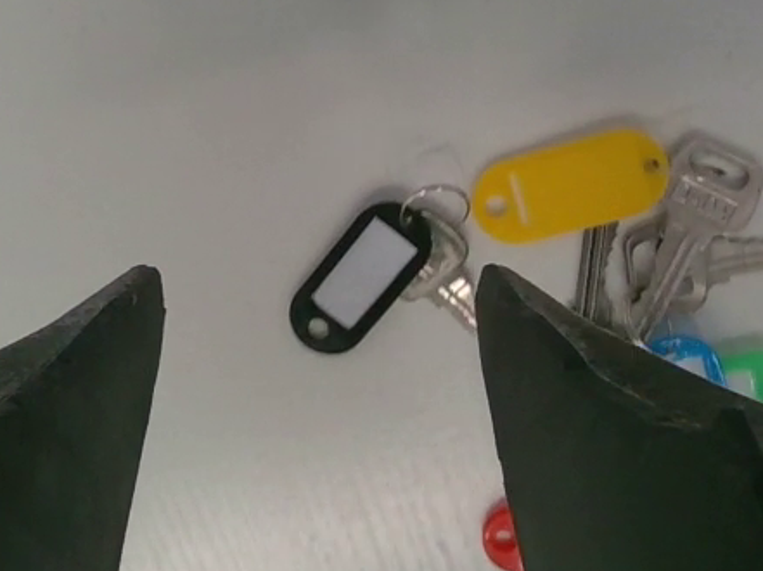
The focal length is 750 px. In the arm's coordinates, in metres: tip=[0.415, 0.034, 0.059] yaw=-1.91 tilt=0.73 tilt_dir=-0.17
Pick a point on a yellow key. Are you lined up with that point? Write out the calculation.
Yellow key: pixel (587, 182)
Going straight down, the gripper lands at: (346, 220)
Error right in the image ≈ 0.062 m
Error up in the image ≈ 0.012 m
Image right, in the arm's axes = (cos(yaw), sin(yaw)) = (cos(-1.91), sin(-1.91)) = (-0.333, -0.943)
Image up, in the arm's axes = (-sin(yaw), cos(yaw)) = (0.943, -0.333)
Move = error right * image right + error up * image up = 0.062 * (-0.333, -0.943) + 0.012 * (0.943, -0.333) = (-0.009, -0.062) m
New position = tip + move = (0.415, 0.034) + (-0.009, -0.062) = (0.406, -0.028) m
Distance to move = sqrt((-0.009)^2 + (-0.062)^2) = 0.063 m
Lined up (within 0.02 m)? 0.063 >= 0.02, so no
